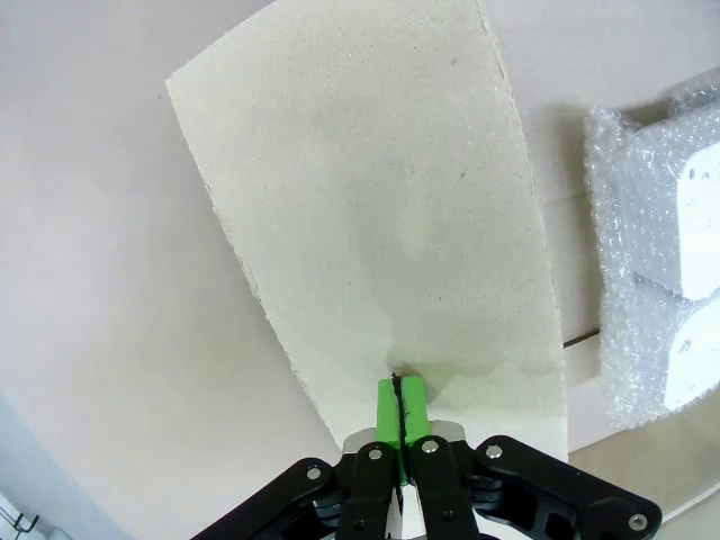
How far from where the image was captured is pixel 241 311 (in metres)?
0.238

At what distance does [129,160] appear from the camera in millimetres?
202

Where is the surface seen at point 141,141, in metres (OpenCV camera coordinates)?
(-0.121, -0.074, 0.197)

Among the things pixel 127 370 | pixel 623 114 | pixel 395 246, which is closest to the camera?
pixel 395 246

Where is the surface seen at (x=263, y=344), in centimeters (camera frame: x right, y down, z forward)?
(-5.8, 4.4, 24.8)

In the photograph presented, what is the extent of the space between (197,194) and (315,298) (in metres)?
0.114

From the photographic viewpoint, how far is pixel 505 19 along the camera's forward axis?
16.5 cm

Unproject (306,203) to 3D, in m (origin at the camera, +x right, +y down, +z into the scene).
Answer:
(-0.016, -0.022, 0.126)

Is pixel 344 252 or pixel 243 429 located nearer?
pixel 344 252

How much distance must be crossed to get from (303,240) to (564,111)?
0.505 ft

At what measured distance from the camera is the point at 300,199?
0.126 m

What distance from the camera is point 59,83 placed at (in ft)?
0.596

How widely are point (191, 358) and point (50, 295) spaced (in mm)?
125

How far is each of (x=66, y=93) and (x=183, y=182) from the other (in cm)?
10.2

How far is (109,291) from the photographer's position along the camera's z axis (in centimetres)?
23.8

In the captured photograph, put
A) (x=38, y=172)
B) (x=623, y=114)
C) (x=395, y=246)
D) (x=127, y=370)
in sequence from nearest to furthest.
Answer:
(x=395, y=246) → (x=623, y=114) → (x=38, y=172) → (x=127, y=370)

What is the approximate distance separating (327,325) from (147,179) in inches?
5.71

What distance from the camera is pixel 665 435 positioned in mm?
255

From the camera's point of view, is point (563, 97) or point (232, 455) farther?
point (232, 455)

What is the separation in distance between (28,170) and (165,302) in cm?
13.8

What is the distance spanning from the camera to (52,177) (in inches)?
8.13

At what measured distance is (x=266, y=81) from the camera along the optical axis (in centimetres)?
11.4
